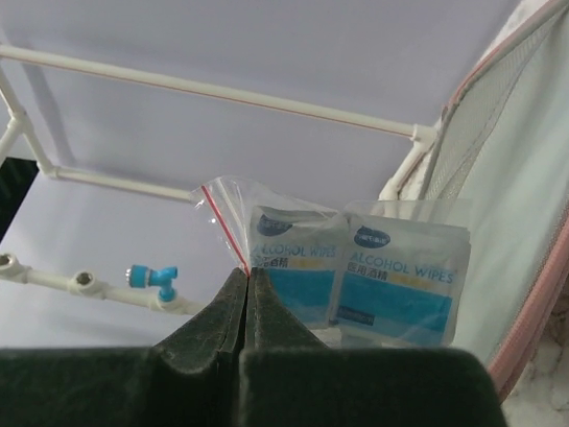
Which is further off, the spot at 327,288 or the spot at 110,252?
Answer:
The spot at 110,252.
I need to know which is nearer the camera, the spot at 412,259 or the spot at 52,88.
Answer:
The closer one is the spot at 412,259.
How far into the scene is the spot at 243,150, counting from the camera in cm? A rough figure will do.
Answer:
I'd estimate 97cm.
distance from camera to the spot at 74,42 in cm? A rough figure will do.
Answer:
Roughly 76cm from the viewpoint.
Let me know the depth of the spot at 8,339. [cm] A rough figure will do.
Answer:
Looks like 85cm.
